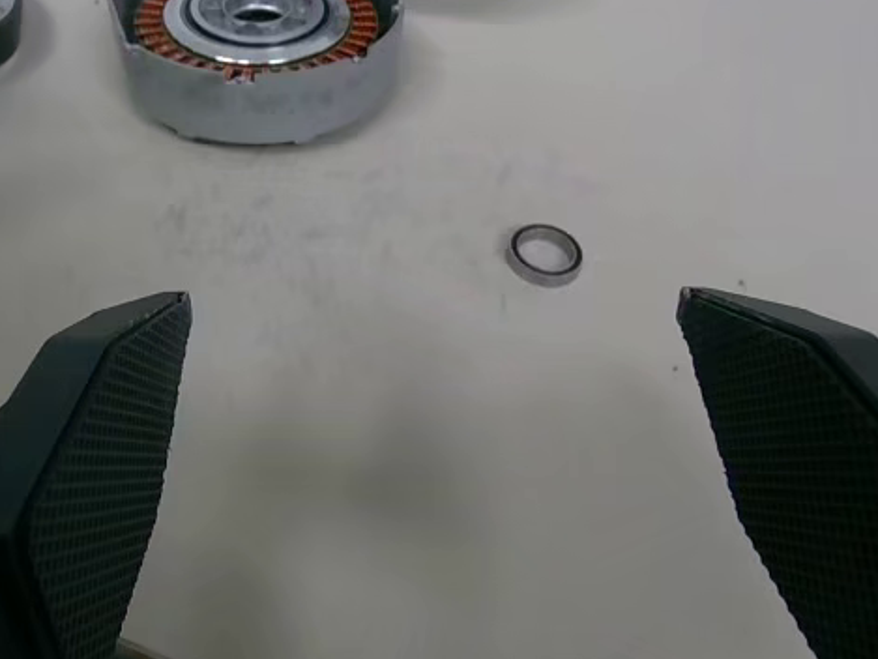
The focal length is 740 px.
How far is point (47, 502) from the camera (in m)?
0.06
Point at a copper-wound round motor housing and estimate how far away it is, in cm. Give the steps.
Location: (255, 45)
Opposite edges: (118, 36), (399, 36)
Size in the image = 399 - 118 = 281 px
True size ≈ 8.7 cm
Distance from the camera = focal length × true size / size in the image = 740 × 8.7 / 281 = 22.9 cm
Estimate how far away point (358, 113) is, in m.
0.22
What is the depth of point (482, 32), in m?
0.28
